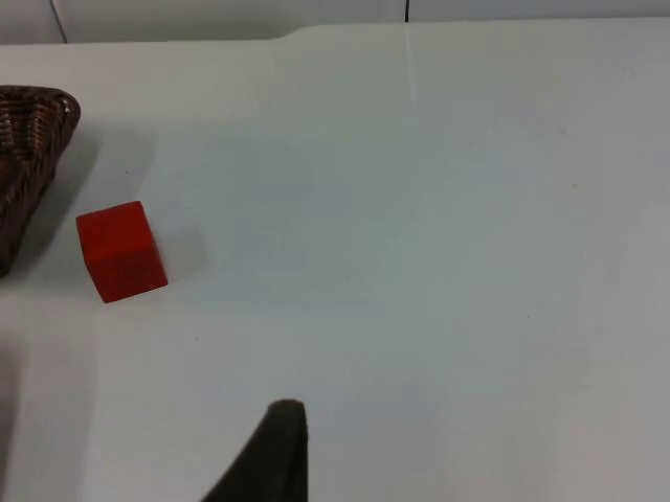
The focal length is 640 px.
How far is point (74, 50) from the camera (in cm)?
71.0
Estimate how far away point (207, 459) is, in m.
0.404
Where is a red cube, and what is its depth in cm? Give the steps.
Location: (119, 250)
Opposite edges: (107, 209), (133, 295)
Span in pixels = sqrt((133 - 107)**2 + (295 - 209)**2) = 90 px
Actual span ~ 6.7 cm
Depth = focal length * actual span / span in pixels = 640 * 6.7 / 90 = 47.6 cm
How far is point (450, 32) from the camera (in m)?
0.719
